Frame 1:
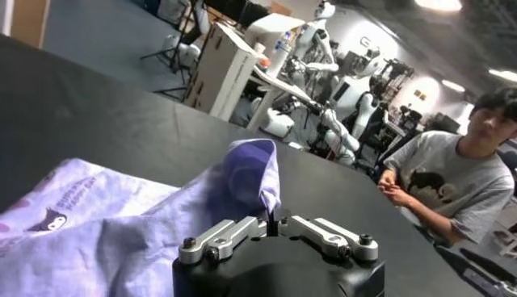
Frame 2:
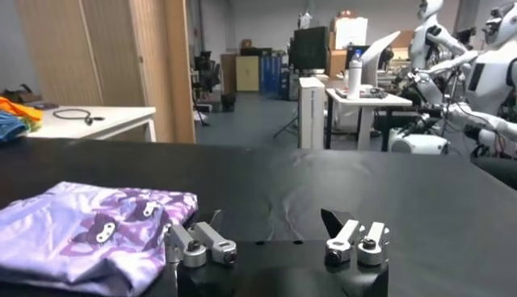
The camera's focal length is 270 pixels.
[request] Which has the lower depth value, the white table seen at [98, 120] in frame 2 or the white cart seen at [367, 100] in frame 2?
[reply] white table
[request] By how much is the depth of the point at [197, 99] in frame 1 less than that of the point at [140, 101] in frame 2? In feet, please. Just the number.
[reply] 1.4
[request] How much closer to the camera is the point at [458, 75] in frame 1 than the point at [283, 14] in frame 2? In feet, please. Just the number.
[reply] 4.7
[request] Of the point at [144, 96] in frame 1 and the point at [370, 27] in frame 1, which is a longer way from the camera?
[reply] point at [370, 27] in frame 1
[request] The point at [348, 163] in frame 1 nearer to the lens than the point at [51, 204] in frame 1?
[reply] No.
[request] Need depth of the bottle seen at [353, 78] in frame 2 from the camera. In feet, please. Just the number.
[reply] 4.5
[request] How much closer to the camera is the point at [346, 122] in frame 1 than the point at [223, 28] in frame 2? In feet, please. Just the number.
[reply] 15.4
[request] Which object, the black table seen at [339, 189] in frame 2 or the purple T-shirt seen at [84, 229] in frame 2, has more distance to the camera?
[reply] black table
